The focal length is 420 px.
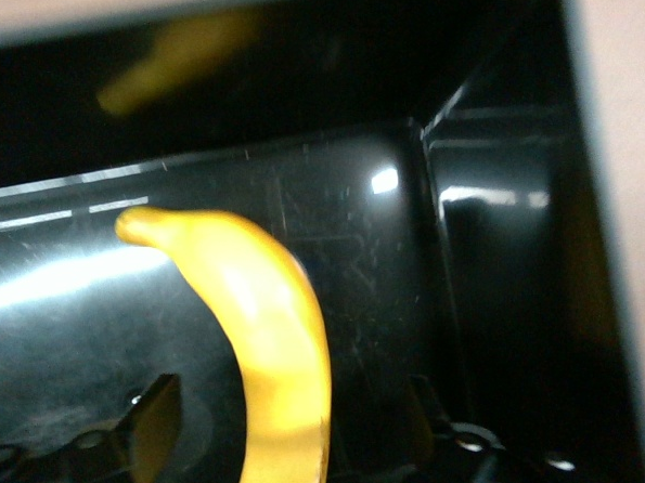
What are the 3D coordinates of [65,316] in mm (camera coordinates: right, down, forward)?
(-116, 34, 187)

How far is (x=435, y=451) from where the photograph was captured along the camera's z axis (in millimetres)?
106

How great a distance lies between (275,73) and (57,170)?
0.11 meters

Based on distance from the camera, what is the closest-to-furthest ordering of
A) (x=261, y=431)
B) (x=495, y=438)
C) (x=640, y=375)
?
(x=640, y=375) → (x=261, y=431) → (x=495, y=438)

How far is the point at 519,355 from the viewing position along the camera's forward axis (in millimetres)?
146

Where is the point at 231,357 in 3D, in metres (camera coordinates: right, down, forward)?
(-0.041, 0.052, 0.188)

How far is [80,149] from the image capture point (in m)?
0.16

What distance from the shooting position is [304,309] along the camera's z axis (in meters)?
0.15

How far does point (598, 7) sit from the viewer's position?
0.637 ft

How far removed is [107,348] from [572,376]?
182mm

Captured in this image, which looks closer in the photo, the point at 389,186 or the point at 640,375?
the point at 640,375

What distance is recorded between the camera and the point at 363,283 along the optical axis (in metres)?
0.19

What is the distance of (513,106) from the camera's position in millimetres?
124

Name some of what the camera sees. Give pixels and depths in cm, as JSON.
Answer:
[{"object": "banana", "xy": [294, 414], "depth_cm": 14.6}, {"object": "glossy box floor", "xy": [381, 261], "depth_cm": 19.0}]

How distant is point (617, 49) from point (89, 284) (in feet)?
0.87

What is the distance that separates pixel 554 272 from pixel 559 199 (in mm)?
22

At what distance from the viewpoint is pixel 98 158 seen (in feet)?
0.57

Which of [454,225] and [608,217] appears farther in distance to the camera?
[454,225]
